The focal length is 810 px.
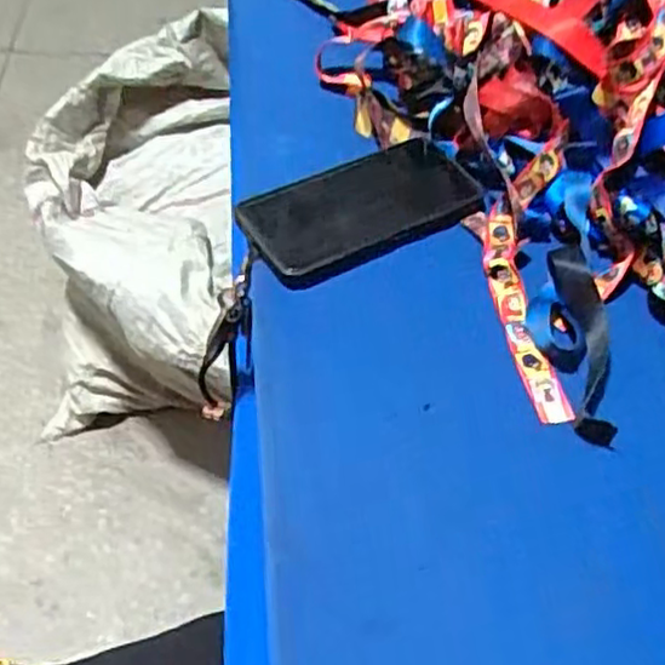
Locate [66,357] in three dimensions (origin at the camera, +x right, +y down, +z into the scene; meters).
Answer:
(-0.416, 0.040, 1.276)

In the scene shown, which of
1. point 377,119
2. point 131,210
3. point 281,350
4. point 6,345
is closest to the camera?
point 281,350

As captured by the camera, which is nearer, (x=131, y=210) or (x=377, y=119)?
(x=377, y=119)

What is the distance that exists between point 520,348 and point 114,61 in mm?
899

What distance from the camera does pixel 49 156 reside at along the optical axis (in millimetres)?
1155

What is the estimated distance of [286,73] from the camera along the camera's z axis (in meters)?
0.717

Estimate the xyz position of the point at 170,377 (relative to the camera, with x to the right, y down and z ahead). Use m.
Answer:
(-0.242, 0.067, 1.216)

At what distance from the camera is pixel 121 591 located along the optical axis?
1.145 metres

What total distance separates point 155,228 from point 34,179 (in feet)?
0.634

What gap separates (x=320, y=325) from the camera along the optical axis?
1.667ft

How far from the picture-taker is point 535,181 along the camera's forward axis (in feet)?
1.866

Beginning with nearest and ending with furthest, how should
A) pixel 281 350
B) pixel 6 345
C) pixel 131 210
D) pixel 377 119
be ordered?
pixel 281 350
pixel 377 119
pixel 131 210
pixel 6 345

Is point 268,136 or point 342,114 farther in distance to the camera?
point 268,136

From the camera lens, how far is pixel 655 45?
21.87 inches

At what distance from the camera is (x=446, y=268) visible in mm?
534

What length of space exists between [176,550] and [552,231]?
81.6 cm

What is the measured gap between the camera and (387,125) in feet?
2.002

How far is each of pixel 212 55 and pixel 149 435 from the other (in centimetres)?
60.0

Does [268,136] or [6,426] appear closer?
[268,136]

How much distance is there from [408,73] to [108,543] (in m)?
0.835

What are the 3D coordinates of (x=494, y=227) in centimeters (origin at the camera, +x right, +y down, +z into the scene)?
(11.1, -7.2, 55.5)

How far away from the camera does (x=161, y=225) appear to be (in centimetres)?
119.2

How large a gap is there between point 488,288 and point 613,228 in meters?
0.100
